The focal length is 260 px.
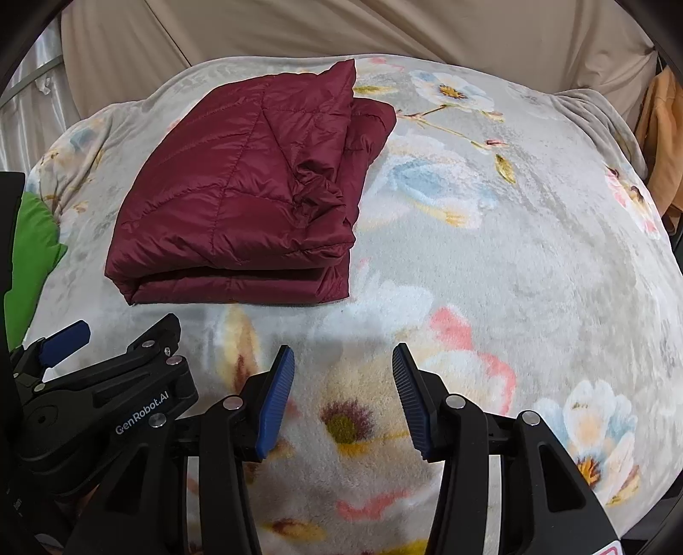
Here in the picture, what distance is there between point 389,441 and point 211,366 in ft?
0.448

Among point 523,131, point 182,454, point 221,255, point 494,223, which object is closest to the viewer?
point 182,454

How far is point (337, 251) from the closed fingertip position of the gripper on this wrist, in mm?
60

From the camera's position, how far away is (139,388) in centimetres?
6.8

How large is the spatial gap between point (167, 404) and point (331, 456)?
106 mm

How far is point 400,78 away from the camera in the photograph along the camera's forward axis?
0.387 metres

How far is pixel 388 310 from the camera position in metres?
0.188

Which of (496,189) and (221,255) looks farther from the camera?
(496,189)

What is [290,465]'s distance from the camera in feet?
0.459

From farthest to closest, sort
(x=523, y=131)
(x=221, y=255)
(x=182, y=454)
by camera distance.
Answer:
1. (x=523, y=131)
2. (x=221, y=255)
3. (x=182, y=454)

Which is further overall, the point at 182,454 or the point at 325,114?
the point at 325,114

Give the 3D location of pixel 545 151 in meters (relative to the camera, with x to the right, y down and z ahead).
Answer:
(0.359, -0.245, 0.319)

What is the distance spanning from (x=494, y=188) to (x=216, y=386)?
0.341 m

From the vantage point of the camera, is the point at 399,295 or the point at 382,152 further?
the point at 382,152

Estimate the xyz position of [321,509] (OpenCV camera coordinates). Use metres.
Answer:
(-0.014, 0.140, 0.124)

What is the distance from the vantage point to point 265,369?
6.74 inches

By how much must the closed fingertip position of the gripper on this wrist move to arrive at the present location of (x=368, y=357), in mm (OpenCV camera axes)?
(16, 9, 42)

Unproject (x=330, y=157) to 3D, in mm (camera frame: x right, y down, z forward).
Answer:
(-9, -92, 169)

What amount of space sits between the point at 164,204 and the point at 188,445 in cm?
17.2

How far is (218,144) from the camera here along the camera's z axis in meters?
0.171

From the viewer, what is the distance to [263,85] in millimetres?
203

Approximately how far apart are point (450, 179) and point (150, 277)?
12.49 inches

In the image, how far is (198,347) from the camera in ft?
0.599

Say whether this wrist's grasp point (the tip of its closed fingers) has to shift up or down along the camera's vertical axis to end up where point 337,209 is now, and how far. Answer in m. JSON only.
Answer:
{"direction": "up", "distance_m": 0.085}

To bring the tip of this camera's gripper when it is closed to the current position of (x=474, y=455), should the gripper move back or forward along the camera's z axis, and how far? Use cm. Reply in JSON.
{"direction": "back", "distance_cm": 7.6}

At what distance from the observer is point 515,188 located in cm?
26.1
